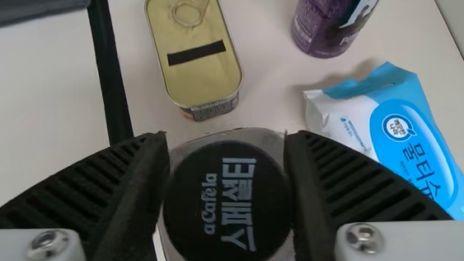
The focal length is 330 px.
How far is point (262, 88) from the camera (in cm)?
28.3
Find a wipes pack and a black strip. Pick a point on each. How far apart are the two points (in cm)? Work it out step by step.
Wipes pack: pixel (379, 116), depth ≈ 22.3 cm
Black strip: pixel (214, 48), depth ≈ 24.0 cm
Gap across the image ≈ 12.6 cm
Depth gap = 24.0 − 22.3 = 1.7 cm
Straight-line distance = √(gap across the image² + depth gap²) = √(12.6² + 1.7²) = 12.7 cm
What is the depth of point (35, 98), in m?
0.274
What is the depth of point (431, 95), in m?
0.287
